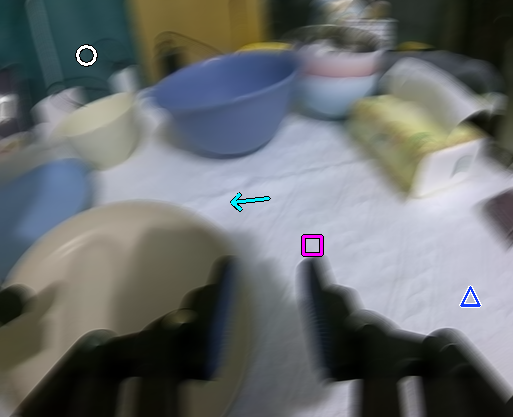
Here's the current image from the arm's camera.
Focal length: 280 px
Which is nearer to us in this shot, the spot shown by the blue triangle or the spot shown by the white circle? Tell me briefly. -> The closer one is the spot shown by the blue triangle.
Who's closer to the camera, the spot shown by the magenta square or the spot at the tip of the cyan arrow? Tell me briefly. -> That's the spot shown by the magenta square.
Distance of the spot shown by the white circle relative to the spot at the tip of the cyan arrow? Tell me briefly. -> About 17.1 in, straight-line.
